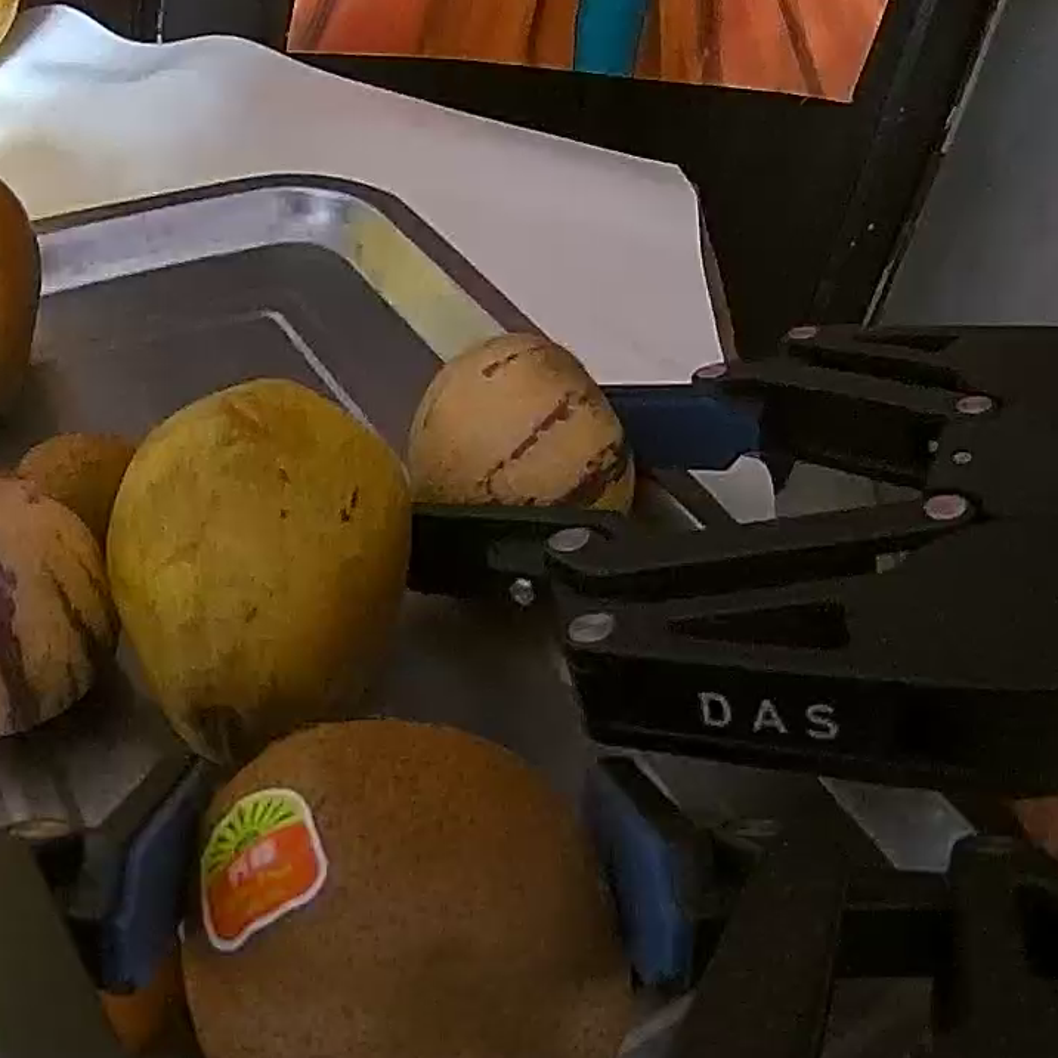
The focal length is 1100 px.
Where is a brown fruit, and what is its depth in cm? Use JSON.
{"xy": [455, 936], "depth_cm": 11.7}
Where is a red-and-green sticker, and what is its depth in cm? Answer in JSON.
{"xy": [266, 862], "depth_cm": 12.6}
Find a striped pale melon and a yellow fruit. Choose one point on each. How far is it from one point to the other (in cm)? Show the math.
Striped pale melon: at (513, 421), depth ≈ 20.8 cm
Yellow fruit: at (257, 535), depth ≈ 17.4 cm
Difference in the image plane ≈ 4.9 cm
Depth difference = 20.8 - 17.4 = 3.4 cm
Distance = √(difference in the image plane² + depth difference²) = √(4.9² + 3.4²) = 6.0 cm
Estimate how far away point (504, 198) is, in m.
0.410
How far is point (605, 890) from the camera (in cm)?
13.0
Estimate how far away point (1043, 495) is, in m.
0.155
